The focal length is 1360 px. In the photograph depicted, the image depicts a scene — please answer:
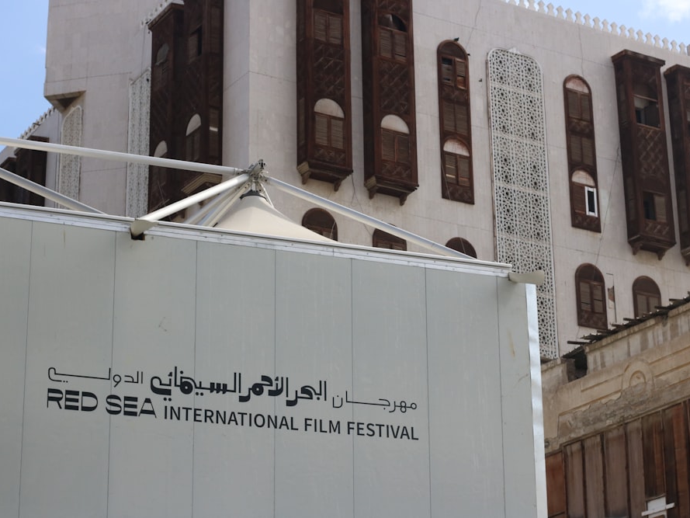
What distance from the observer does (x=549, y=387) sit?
27.4 m

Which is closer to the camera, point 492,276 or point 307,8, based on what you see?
point 492,276

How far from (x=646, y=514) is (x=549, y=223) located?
14729 mm

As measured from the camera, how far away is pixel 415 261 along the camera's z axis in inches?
623

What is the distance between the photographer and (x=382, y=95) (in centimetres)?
3508

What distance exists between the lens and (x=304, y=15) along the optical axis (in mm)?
34671

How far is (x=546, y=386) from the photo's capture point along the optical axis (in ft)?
90.5

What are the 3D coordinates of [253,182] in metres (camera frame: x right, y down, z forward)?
(-1.26, -1.06, 18.66)

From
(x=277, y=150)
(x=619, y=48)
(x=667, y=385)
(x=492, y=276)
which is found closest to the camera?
(x=492, y=276)

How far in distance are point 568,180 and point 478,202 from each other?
3490 mm

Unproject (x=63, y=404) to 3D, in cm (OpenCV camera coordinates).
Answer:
(-284, 146, 1370)

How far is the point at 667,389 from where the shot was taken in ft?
79.0

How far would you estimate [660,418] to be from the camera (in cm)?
2409

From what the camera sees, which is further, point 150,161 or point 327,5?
point 327,5

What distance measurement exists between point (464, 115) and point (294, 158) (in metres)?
5.73

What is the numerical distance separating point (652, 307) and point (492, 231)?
5.46m

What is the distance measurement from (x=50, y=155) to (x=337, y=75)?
11687mm

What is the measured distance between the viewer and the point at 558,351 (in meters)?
35.9

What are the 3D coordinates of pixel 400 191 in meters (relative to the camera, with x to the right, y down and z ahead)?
(1.43, -1.73, 34.80)

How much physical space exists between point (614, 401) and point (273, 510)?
12453 millimetres

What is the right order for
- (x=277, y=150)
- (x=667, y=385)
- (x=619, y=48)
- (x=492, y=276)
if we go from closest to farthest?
(x=492, y=276) → (x=667, y=385) → (x=277, y=150) → (x=619, y=48)
